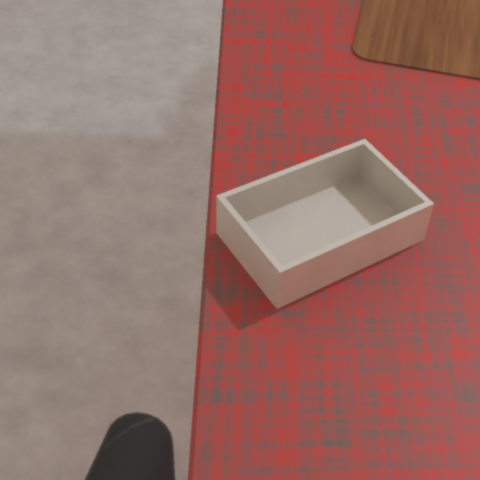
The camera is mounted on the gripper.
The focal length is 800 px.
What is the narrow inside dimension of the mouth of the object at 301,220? 50 mm
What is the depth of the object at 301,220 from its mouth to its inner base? 22 mm
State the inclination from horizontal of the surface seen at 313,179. 90 deg
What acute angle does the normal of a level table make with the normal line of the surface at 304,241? 0 deg
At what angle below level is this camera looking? 47 deg
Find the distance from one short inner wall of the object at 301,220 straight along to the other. 83 mm
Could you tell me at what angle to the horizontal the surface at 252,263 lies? 90 deg
